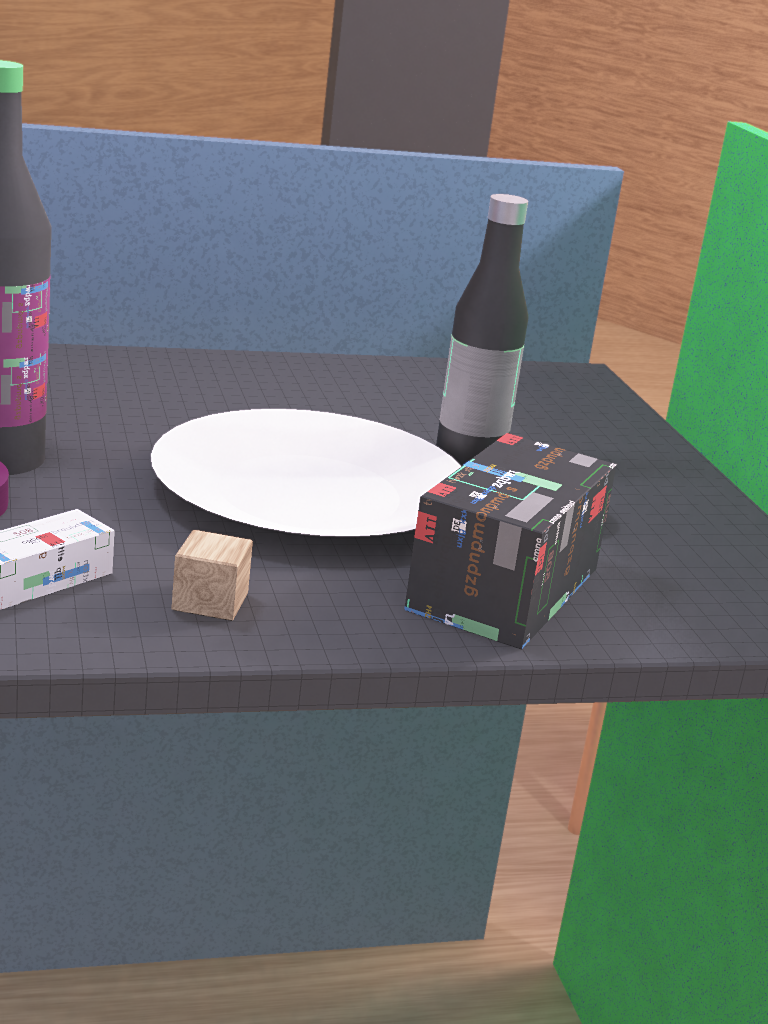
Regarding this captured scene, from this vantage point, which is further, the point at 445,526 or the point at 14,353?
the point at 14,353

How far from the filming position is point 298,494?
1.181 meters

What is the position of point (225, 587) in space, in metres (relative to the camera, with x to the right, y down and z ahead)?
(-0.103, 0.049, 0.980)

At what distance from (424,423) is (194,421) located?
0.232m

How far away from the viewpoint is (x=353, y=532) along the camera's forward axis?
1115 mm

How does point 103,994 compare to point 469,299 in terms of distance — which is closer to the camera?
point 469,299

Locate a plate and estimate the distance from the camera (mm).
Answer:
(301, 470), 1226 mm

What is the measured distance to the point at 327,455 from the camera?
1.259 meters

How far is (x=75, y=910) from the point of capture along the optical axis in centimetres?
182.1

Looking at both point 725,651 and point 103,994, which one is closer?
point 725,651

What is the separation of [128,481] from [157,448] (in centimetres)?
3.4

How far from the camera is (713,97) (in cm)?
437.0

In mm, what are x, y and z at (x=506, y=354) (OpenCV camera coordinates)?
(99, -127, 1216)

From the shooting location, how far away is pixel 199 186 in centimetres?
148.6

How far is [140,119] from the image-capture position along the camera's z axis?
13.090 feet

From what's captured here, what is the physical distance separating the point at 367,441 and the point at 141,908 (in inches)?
32.98

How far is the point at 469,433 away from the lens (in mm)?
1241

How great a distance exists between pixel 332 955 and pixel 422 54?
172.6 cm

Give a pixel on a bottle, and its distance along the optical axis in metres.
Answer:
(487, 340), 1.208 metres
